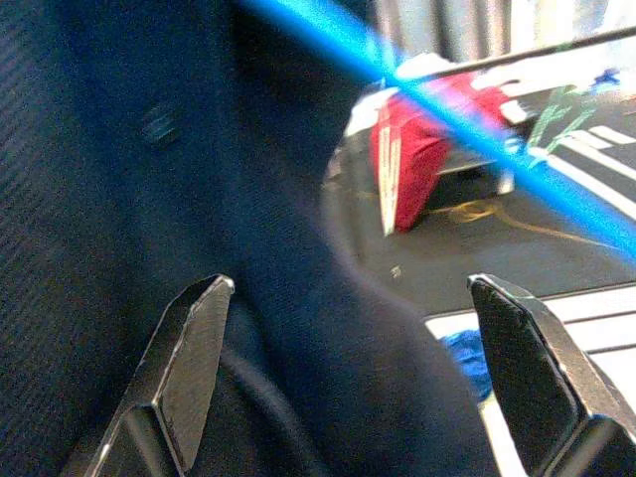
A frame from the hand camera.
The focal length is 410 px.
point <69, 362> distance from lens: 3.0 in
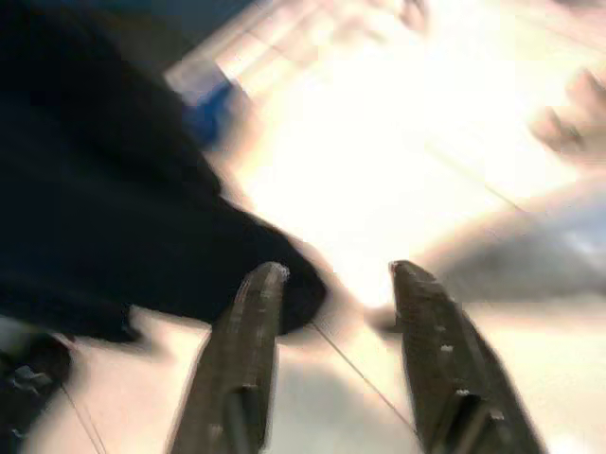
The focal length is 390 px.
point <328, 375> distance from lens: 29.4 in
